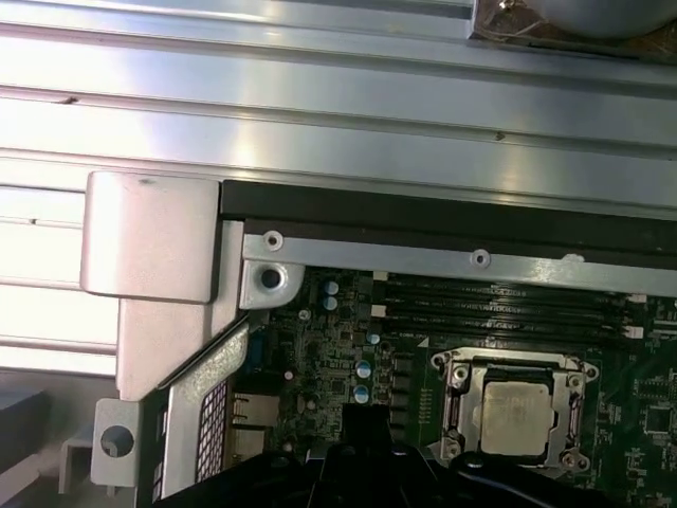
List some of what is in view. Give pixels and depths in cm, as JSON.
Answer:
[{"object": "cover", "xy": [515, 418], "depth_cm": 24.4}]

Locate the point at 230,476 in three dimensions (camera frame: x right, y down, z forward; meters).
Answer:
(-0.025, 0.051, 0.098)

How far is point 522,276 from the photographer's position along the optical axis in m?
0.101

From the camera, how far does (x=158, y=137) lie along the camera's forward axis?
27.0 cm

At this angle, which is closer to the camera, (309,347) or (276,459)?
(276,459)

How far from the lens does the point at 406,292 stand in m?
0.247

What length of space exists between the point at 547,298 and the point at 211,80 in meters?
0.250

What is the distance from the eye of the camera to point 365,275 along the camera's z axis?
0.821 ft

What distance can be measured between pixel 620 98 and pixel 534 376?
192 millimetres

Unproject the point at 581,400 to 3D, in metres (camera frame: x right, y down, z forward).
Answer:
(0.146, 0.084, 0.247)

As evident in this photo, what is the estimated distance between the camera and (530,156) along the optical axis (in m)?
0.278

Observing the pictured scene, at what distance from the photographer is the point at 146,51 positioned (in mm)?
267

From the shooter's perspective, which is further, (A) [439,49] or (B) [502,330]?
(A) [439,49]

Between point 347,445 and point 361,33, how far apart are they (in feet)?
0.821

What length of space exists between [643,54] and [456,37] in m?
0.122

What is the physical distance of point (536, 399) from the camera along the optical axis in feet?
0.800

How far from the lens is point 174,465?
11.5cm

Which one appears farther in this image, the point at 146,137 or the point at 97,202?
the point at 146,137
